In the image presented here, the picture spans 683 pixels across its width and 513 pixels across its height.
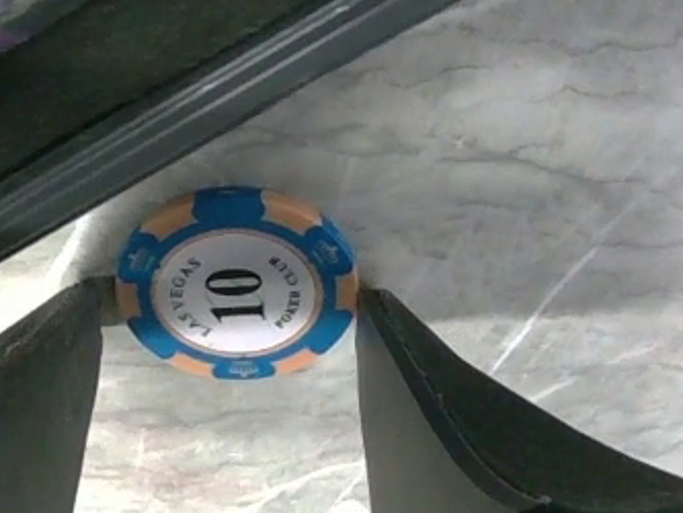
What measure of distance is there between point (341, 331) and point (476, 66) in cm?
5.1

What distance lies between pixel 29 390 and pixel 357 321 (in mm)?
59

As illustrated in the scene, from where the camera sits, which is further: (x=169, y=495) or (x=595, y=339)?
(x=169, y=495)

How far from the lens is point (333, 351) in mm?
160

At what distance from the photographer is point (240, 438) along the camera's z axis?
174 millimetres

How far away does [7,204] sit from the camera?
0.238ft

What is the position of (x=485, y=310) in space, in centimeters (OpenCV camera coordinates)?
(2.4, 0.9, 15.6)

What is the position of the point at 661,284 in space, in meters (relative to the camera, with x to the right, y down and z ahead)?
(0.053, 0.004, 0.155)

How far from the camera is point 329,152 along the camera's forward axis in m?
0.133

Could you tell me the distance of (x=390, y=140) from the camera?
0.435ft

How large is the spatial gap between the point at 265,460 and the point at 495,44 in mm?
96

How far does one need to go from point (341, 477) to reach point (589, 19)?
4.07 inches

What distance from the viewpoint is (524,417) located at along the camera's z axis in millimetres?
93

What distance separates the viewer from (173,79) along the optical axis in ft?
0.223

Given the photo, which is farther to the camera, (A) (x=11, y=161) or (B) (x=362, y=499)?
(B) (x=362, y=499)

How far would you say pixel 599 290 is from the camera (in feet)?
0.507

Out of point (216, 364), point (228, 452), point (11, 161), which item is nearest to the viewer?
point (11, 161)

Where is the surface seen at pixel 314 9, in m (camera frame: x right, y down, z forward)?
(-0.002, -0.018, 0.064)

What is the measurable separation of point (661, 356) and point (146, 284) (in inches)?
3.62

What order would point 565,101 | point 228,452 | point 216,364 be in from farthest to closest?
point 228,452 → point 216,364 → point 565,101

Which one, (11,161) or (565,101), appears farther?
(565,101)

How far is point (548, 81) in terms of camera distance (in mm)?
128
